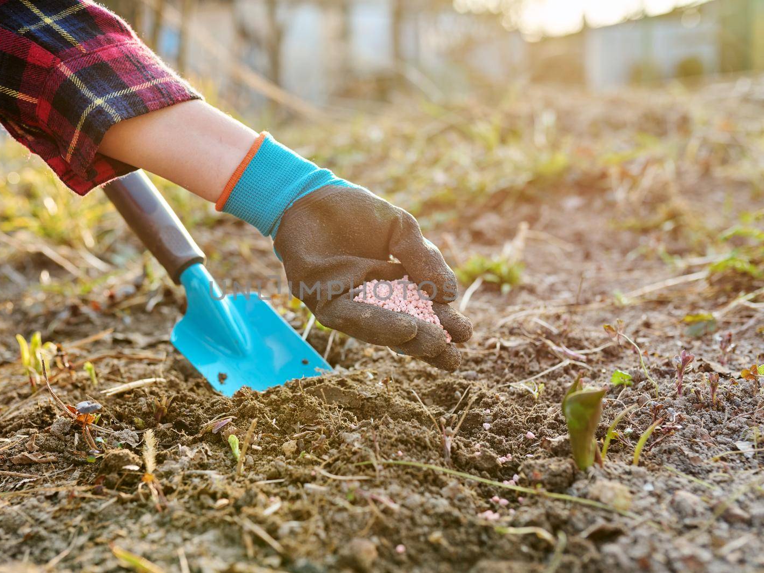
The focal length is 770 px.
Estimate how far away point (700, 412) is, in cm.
50.9
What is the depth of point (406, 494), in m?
0.44
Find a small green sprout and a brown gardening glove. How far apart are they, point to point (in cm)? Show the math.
Small green sprout: pixel (582, 420), depth ~ 43.4 cm
Brown gardening glove: pixel (360, 256), depth ~ 54.6 cm
Offset across the image ~ 15.7 cm
Depth offset = 54.6 - 43.4 = 11.2 cm
Total distance = sqrt(offset across the image**2 + depth offset**2) = sqrt(15.7**2 + 11.2**2) = 19.3 cm
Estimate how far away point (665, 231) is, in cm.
91.7
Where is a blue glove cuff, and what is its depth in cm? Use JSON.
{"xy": [272, 184], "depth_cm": 52.5}
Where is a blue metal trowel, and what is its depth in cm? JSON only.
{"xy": [209, 312], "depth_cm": 66.3}
